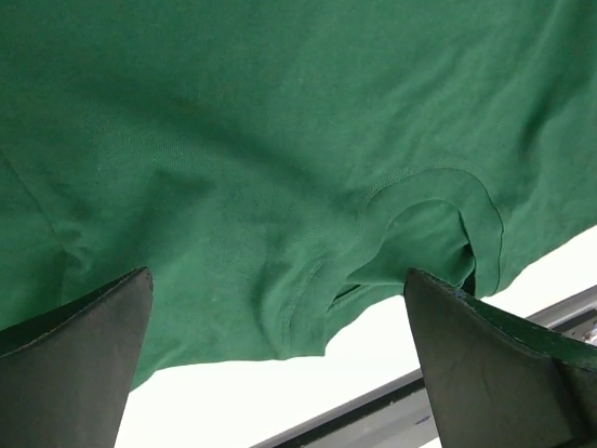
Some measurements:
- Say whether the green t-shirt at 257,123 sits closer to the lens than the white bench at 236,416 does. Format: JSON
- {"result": true}
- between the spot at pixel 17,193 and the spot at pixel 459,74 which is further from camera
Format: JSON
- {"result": "spot at pixel 459,74"}
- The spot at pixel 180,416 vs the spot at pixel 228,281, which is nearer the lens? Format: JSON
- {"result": "spot at pixel 228,281"}
